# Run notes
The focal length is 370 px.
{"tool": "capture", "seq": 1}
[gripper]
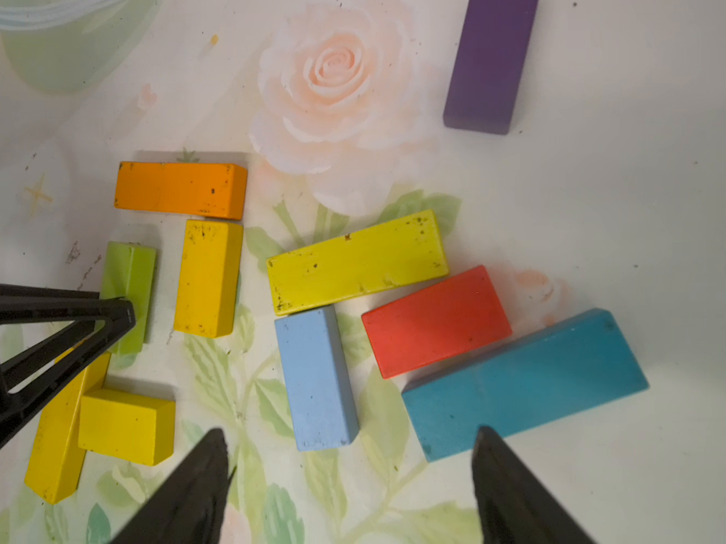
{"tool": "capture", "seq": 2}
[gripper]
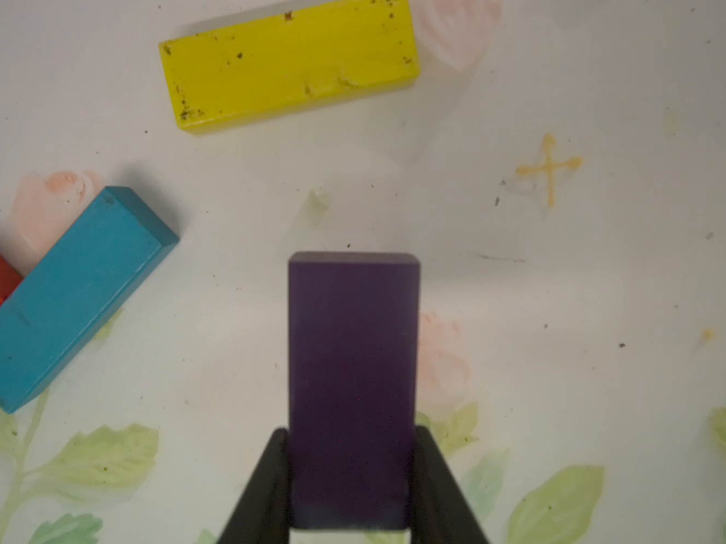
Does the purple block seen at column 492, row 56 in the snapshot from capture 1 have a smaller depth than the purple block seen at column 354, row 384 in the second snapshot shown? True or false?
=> false
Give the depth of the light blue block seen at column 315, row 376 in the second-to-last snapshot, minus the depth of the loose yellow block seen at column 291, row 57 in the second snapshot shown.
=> 5 centimeters
